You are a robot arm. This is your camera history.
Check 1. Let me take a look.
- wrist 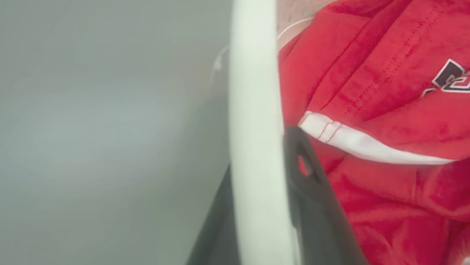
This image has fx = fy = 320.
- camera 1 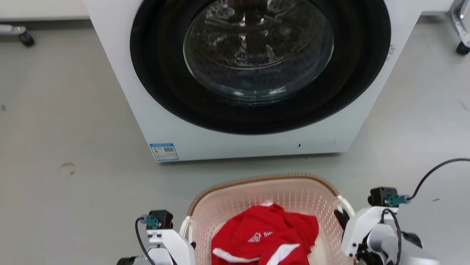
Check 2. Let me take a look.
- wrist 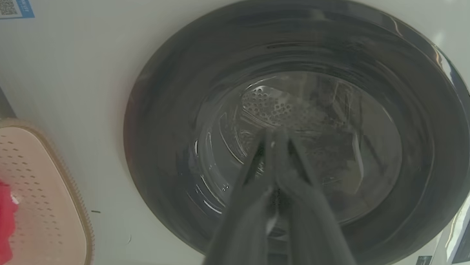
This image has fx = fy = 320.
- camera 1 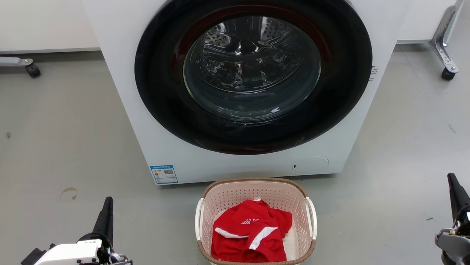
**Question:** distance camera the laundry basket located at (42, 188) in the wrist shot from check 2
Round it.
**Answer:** Approx. 21 inches.

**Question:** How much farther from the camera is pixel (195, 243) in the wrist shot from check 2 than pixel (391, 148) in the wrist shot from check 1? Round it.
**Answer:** 15 inches.

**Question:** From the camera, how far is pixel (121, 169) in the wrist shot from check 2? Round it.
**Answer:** Approx. 23 inches.

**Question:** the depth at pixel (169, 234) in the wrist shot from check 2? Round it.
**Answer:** Approx. 26 inches.

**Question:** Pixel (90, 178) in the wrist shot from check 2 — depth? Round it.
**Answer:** Approx. 24 inches.

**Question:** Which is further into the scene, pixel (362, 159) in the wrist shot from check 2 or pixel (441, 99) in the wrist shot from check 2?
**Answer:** Pixel (362, 159) in the wrist shot from check 2.

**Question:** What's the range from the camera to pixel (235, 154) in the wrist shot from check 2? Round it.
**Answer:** Approx. 21 inches.

